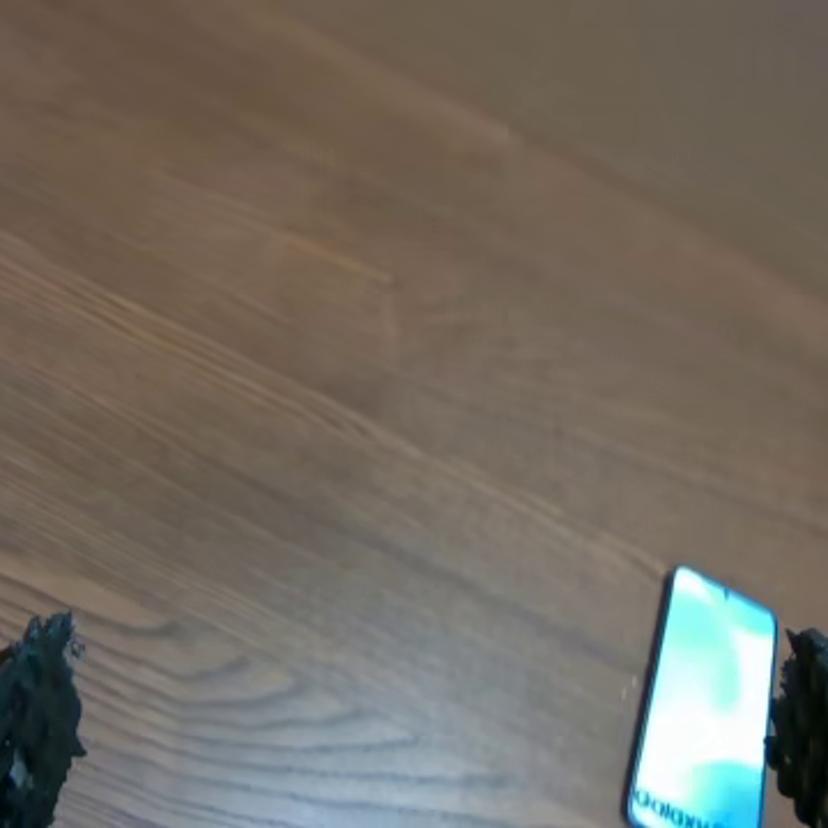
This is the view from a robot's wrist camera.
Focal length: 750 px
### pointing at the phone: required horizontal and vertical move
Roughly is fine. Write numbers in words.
One hundred forty-one millimetres right, then two hundred seventy-four millimetres down

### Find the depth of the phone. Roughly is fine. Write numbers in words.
Three hundred ninety-nine millimetres

